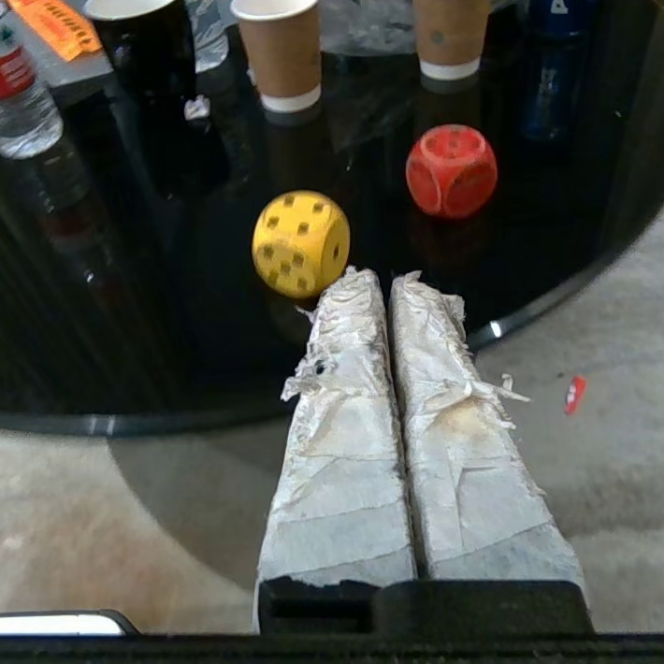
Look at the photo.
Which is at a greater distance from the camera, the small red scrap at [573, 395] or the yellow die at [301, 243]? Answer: the small red scrap
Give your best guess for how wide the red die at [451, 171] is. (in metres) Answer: 0.066 m
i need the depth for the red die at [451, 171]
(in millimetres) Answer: 419 mm
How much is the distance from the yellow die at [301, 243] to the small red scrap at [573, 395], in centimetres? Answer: 60.1 cm
